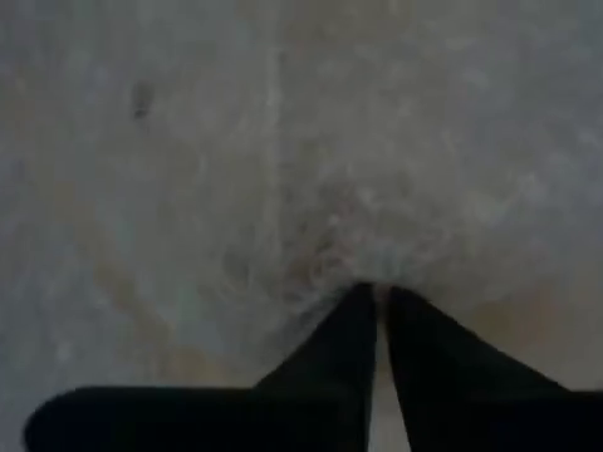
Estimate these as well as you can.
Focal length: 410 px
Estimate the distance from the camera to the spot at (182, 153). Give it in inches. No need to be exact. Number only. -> 4
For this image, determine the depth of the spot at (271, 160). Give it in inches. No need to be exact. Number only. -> 4
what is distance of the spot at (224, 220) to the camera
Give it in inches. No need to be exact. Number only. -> 4
